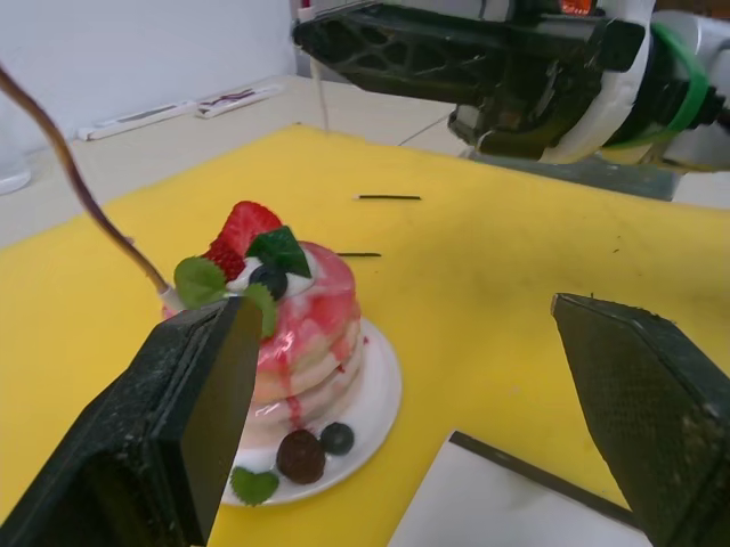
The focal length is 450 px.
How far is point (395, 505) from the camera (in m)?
0.18
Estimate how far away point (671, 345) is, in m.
0.07
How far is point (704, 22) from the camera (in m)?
0.17
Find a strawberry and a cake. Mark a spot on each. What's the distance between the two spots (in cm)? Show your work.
Strawberry: pixel (249, 219), depth ≈ 19.7 cm
Cake: pixel (300, 282), depth ≈ 18.2 cm
Gap across the image ≈ 3.7 cm
Depth gap = 19.7 − 18.2 = 1.5 cm
Distance = √(gap across the image² + depth gap²) = √(3.7² + 1.5²) = 4.0 cm
